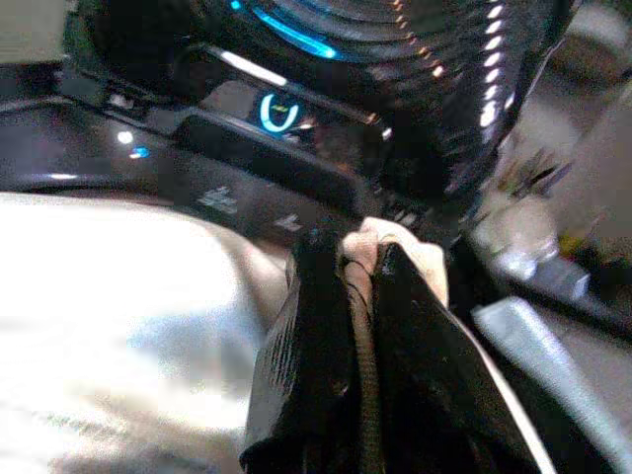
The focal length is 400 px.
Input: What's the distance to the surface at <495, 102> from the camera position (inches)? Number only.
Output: 14.9
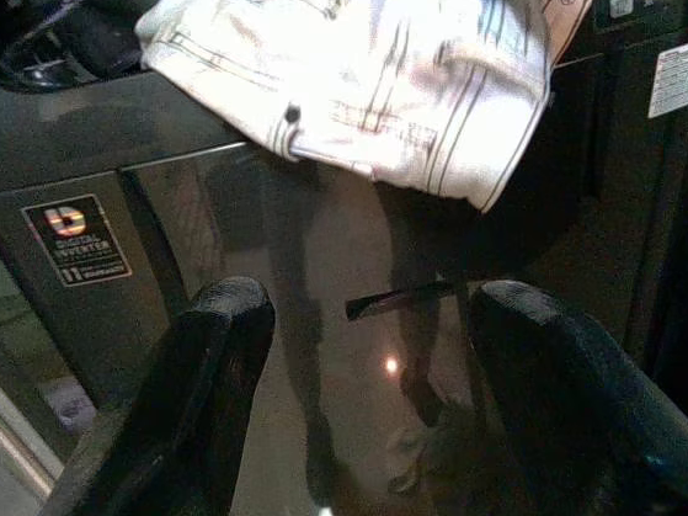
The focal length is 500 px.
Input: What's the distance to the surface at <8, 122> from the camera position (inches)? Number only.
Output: 9.5
